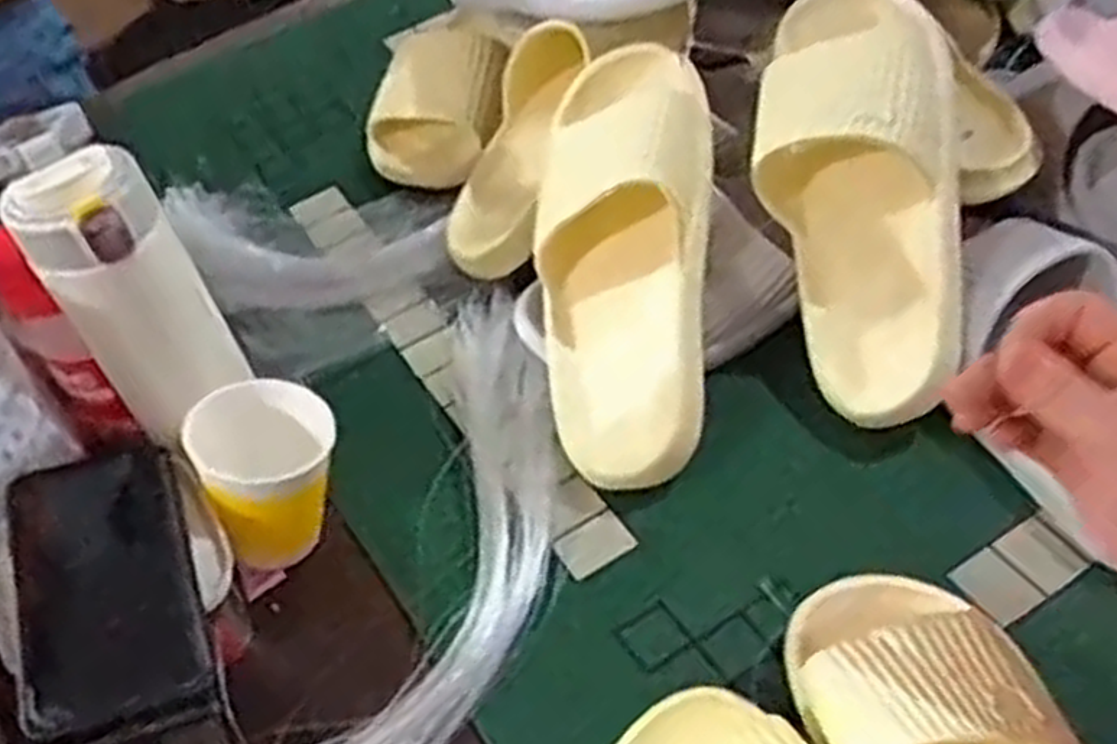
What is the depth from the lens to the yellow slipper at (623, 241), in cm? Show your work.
Edges: (629, 44), (612, 491)
Real span parallel to the image plane ≈ 25.2 cm
Span in the image = √((629 − 612)² + (491 − 44)²) = 447 px
Focal length ≈ 1130 px
Depth = focal length × real span ÷ span in the image = 1130 × 25.2 ÷ 447 = 63.7 cm
